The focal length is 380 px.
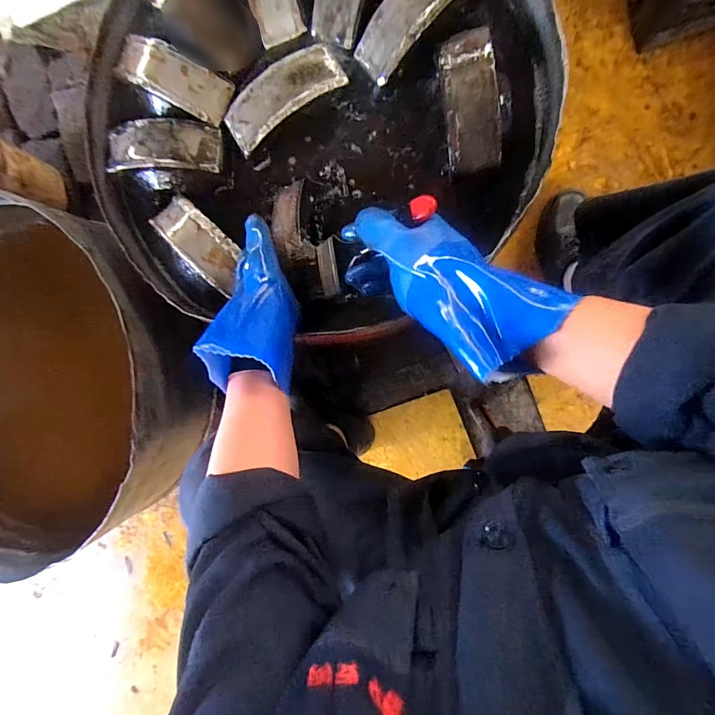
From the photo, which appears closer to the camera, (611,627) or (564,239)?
(611,627)

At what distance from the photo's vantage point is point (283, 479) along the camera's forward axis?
0.360 meters

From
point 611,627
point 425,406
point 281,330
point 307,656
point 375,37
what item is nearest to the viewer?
point 611,627

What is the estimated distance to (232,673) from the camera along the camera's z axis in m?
0.214

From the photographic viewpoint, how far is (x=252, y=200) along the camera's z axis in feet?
1.706

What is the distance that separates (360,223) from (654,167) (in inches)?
27.59

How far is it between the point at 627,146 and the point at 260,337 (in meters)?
0.806

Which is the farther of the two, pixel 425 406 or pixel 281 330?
pixel 425 406

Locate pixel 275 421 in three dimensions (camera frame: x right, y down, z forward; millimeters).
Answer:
(-78, 61, 361)

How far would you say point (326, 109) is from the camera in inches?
19.92

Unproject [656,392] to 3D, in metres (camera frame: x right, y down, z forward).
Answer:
(0.184, 0.021, 0.235)

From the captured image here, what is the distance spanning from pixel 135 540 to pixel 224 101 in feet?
3.179

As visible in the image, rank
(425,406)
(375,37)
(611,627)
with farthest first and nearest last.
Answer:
(425,406) > (375,37) > (611,627)

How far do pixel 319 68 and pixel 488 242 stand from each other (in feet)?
0.976

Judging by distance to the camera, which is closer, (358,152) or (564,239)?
(358,152)

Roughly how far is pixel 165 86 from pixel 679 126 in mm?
897

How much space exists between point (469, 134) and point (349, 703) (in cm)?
50.7

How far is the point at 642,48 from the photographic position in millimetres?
728

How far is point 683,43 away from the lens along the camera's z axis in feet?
2.331

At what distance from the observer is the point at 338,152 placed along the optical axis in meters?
0.505

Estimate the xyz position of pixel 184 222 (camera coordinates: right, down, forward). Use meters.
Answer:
(-0.218, -0.169, 0.478)

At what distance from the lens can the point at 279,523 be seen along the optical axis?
1.045 feet

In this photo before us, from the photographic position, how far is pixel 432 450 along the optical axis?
2.644 ft
